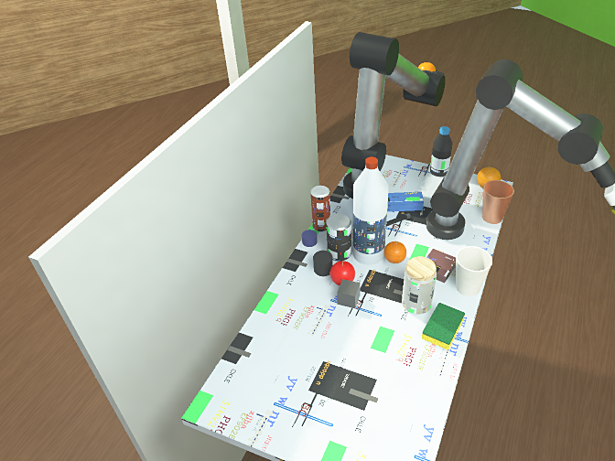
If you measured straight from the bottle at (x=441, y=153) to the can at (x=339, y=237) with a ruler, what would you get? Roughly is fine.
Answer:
50 cm
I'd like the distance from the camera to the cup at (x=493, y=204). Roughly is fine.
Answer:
150 cm
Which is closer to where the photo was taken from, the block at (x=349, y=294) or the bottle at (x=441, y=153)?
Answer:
the block
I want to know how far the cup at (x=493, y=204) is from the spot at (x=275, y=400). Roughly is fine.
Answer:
81 cm
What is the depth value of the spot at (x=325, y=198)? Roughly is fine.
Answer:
149 cm
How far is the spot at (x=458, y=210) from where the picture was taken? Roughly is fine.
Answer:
143 cm
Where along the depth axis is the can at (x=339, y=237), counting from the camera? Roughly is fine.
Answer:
141 cm
